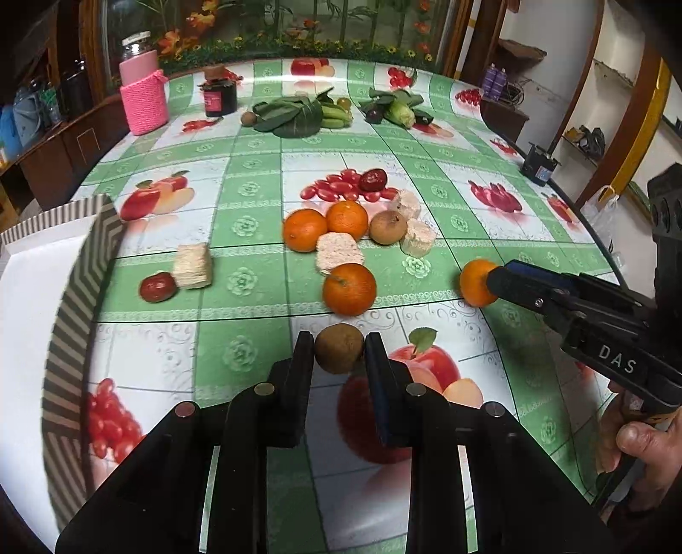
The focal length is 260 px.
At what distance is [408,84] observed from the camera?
1.502 feet

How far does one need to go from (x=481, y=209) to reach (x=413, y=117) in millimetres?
208

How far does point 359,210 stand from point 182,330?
145 mm

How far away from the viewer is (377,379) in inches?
3.39

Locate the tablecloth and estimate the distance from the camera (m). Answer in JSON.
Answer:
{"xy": [255, 171], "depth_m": 0.241}

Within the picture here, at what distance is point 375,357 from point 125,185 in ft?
1.065

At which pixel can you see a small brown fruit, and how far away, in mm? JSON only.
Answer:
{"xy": [339, 353], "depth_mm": 114}

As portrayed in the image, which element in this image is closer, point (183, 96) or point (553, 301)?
point (553, 301)

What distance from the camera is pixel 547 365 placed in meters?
0.150

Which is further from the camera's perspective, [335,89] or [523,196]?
[335,89]

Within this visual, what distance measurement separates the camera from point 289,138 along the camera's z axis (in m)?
0.292

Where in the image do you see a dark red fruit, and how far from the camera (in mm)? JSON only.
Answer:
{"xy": [157, 287], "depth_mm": 141}

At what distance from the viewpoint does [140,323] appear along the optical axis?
0.136 metres

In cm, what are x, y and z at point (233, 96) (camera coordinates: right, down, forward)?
(-17.0, -29.7, 32.9)

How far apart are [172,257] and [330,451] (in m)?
0.170

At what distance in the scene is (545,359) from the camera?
15.3 cm

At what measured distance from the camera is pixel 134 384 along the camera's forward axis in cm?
11.2

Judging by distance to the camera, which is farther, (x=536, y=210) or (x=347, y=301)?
(x=536, y=210)

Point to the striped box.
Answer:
(68, 324)

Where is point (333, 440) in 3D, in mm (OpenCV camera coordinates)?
(-2, 82, 116)

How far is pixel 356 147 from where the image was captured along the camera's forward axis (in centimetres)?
29.5
